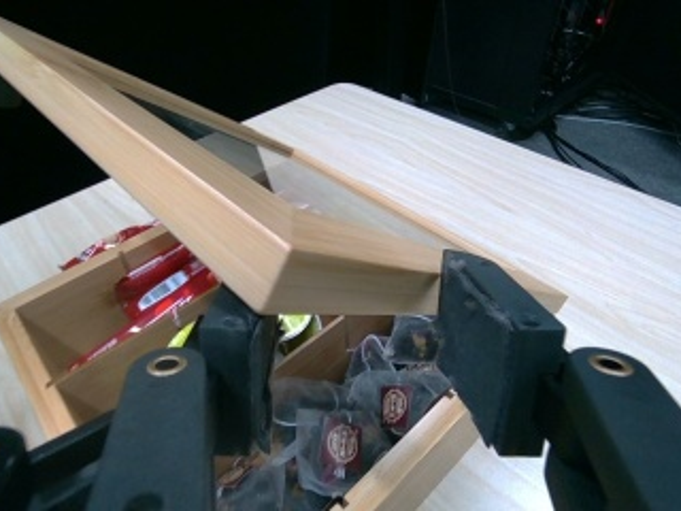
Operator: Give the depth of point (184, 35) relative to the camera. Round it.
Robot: Approx. 113cm
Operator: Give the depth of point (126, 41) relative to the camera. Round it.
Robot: Approx. 104cm
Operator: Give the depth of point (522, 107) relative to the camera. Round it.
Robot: Approx. 166cm
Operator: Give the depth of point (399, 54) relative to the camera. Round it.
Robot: Approx. 161cm
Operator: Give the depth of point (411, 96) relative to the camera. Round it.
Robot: Approx. 178cm
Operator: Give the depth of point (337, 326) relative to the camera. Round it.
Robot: Approx. 25cm
